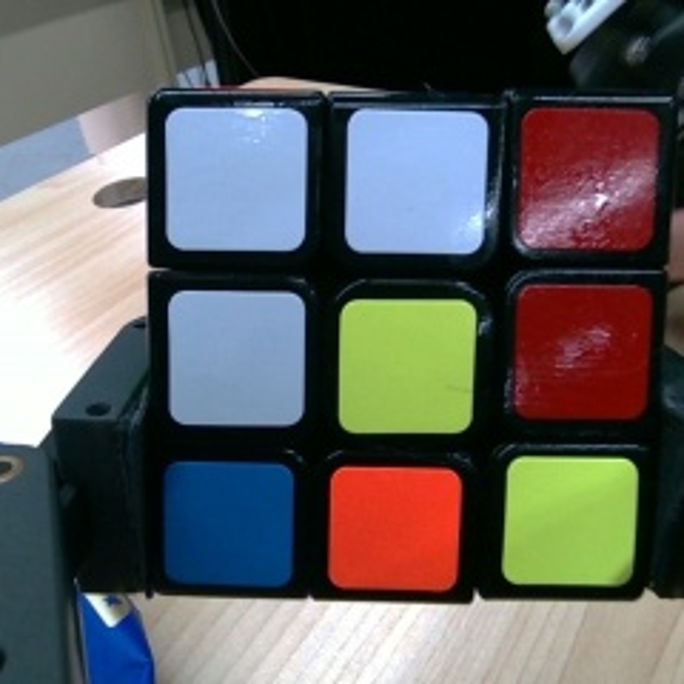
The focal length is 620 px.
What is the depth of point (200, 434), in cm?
7.9
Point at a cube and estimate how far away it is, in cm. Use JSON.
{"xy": [406, 343], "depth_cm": 7.7}
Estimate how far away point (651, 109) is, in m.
0.073
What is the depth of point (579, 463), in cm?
7.7
